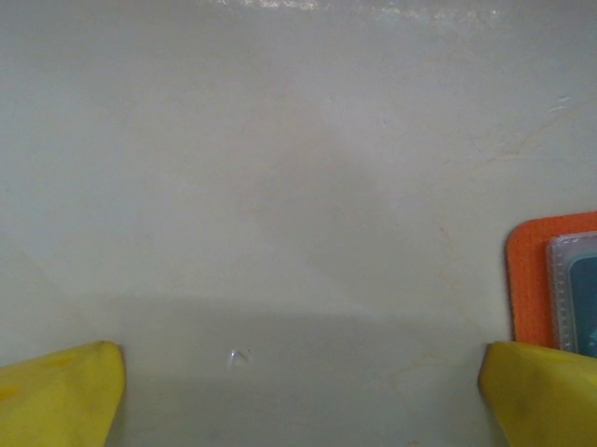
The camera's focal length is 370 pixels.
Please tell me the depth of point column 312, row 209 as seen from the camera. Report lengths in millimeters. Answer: 90
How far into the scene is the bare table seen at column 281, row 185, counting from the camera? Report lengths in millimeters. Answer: 90
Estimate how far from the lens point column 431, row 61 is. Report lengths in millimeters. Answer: 87
